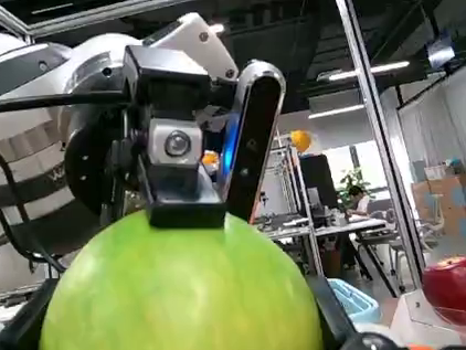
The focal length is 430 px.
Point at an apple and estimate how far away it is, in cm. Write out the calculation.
Location: (453, 283)
Endpoints: (450, 322), (456, 257)
Size in the image = sqrt((456 - 450)^2 + (322 - 257)^2) = 65 px
Physical size ≈ 7.7 cm
Depth = focal length * physical size / size in the image = 430 * 7.7 / 65 = 50.9 cm
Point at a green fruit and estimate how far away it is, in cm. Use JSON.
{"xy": [186, 310], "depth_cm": 9.8}
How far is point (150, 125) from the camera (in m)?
0.133
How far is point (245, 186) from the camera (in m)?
0.187
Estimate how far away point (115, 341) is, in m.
0.095
